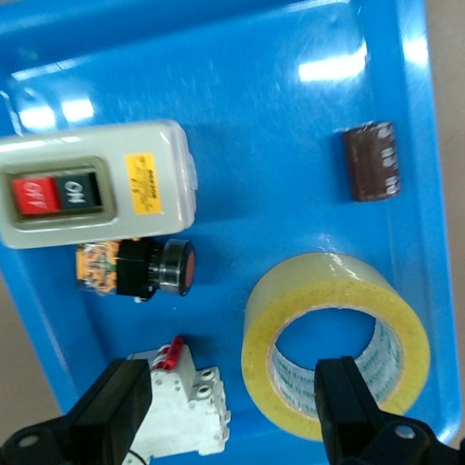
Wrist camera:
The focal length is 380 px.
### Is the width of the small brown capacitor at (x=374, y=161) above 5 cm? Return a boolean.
False

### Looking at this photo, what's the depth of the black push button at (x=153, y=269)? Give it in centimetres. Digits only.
21.9

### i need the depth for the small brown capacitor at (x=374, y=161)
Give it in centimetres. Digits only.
21.2

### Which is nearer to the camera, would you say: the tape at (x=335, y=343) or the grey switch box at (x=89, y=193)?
grey switch box

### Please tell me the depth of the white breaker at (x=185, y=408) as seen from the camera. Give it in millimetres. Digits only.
241

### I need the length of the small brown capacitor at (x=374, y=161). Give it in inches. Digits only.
1.7

